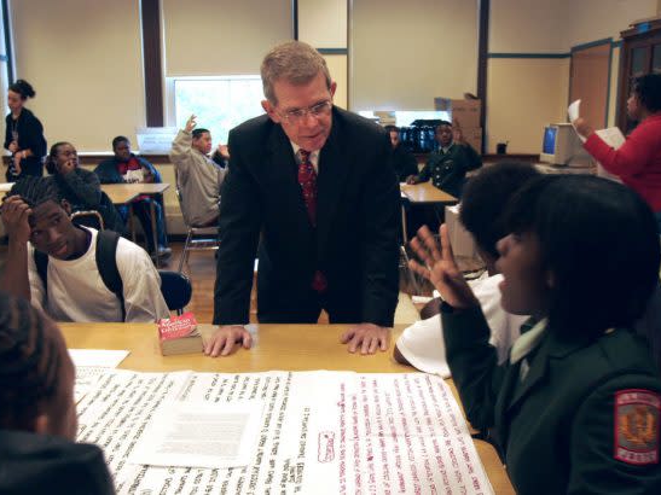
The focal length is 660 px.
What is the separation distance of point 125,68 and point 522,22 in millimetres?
4491

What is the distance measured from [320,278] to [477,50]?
6.37 metres

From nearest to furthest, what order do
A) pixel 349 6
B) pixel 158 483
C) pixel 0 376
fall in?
1. pixel 0 376
2. pixel 158 483
3. pixel 349 6

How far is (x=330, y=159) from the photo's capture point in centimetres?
170

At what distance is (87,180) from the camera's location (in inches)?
181

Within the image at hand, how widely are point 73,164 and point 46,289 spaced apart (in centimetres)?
308

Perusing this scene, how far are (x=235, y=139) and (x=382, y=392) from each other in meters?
0.83

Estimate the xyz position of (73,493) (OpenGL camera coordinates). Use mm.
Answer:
(-182, -174, -466)

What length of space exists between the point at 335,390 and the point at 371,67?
22.1 ft

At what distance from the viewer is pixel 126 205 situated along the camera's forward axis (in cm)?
575

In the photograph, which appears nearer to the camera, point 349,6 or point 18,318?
point 18,318

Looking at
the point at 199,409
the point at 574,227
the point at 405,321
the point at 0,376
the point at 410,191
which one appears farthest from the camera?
the point at 410,191

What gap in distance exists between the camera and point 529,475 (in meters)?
0.85

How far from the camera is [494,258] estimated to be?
1.35m

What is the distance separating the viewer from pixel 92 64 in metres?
7.32

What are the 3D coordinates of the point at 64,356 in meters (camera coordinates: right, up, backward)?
(-0.22, -0.09, -0.55)

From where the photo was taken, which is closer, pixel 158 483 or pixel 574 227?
pixel 574 227

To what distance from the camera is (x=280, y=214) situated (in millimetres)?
1762

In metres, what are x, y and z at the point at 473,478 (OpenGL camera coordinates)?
(0.20, -0.33, -0.95)

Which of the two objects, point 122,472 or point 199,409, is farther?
point 199,409

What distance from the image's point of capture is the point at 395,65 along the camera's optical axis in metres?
7.56

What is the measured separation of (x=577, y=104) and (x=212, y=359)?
9.34 ft

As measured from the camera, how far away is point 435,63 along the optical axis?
24.9 feet
